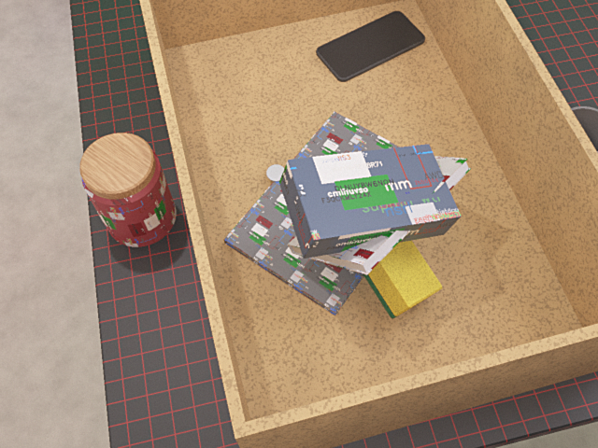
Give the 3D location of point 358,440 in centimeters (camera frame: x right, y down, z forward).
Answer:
(6.1, 22.3, 66.8)

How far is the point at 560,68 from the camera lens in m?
0.91

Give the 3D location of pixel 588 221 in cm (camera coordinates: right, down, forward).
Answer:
(29.4, -0.2, 65.8)

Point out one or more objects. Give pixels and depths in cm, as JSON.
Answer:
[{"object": "coin", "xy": [275, 173], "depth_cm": 80.9}, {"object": "box", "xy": [365, 198], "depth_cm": 64.3}]

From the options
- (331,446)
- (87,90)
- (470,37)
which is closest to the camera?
(331,446)

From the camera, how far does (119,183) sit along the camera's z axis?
678 mm

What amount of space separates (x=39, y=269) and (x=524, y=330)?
134.6 centimetres

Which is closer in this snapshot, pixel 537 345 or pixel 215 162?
pixel 537 345

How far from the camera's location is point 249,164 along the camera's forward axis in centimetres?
83.2

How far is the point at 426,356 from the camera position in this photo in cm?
70.7

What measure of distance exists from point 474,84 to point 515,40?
0.430 feet

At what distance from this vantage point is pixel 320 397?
68.8 centimetres

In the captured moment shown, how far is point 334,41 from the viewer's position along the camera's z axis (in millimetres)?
922

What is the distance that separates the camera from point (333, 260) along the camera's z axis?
2.182 feet

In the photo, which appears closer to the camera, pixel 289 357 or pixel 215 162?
pixel 289 357

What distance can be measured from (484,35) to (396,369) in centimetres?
41.1

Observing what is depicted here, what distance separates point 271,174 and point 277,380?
0.842 feet

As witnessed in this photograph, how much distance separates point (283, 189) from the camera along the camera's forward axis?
0.67 metres
